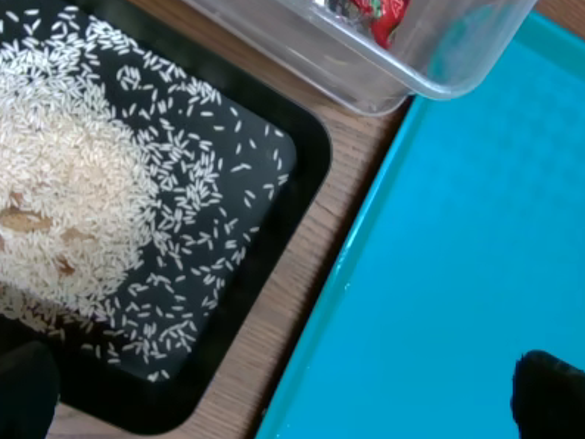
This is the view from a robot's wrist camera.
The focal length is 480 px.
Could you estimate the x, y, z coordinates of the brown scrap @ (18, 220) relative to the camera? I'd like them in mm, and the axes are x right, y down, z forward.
-144, 11, 255
